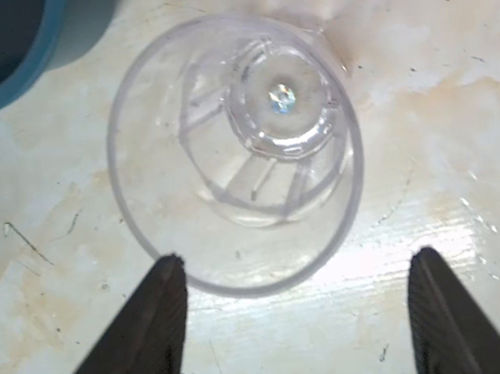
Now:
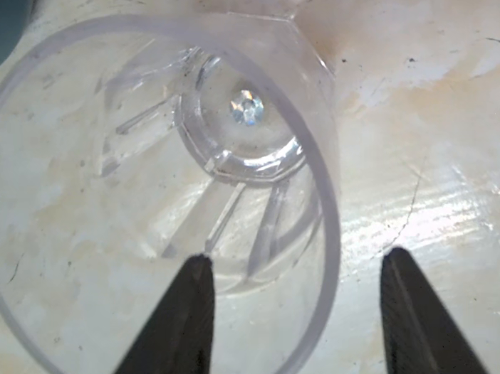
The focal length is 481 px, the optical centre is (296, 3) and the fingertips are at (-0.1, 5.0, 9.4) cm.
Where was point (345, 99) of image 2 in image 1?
[359, 97]
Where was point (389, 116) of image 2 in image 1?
[393, 113]
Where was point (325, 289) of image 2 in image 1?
[339, 230]
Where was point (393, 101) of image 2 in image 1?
[396, 101]
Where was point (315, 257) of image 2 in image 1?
[335, 206]
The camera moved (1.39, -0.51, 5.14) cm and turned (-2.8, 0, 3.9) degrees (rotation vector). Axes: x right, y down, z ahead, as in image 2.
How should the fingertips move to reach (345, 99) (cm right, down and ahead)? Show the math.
Same point in image 1: (359, 97)
Lens distortion: small
Corrected for the turn = (359, 97) rotated by (2.8, 0, -3.9) degrees = (364, 68)
Disparity in y = 68 - 99 = -31 px
Pixels from centre = 68 - 3 = 65 px
Depth = (focal length * move down - pixels from centre * move ahead) / disparity = (481 * (-0.51) - 65 * 5.14) / (-31) = (-245.31 - 334.1) / (-31) = -579.41 / (-31) = 18.7 cm
Right of the camera: about 1.9 cm
Down from the camera: about 3.5 cm
From the fingertips = (right, down, depth) - fingertips = (1.9, 3.5, 18.7) - (-0.1, 5.0, 9.4) = (2.0, -1.5, 9.3) cm
Between the fingers? no
